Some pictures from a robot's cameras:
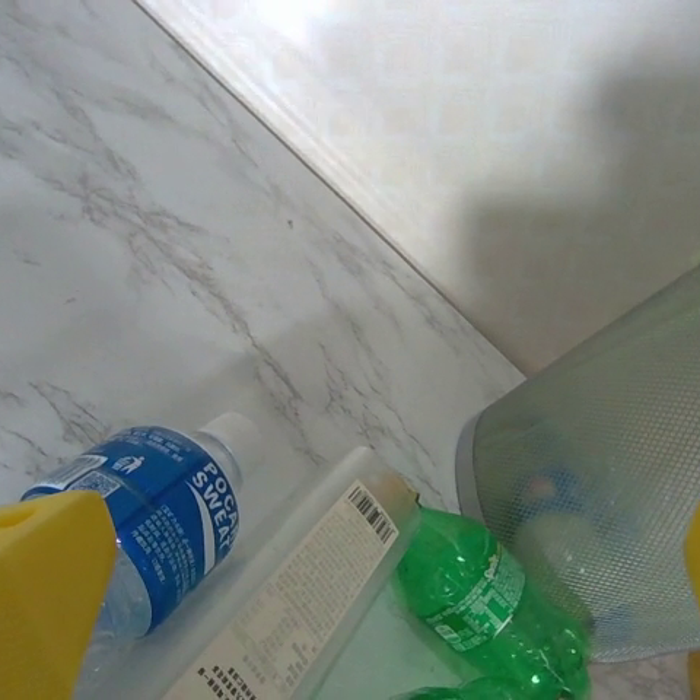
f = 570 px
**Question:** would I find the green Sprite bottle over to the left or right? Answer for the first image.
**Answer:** right

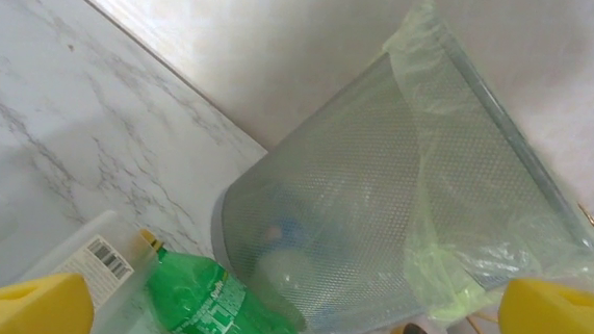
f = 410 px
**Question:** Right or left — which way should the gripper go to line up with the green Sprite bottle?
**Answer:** left

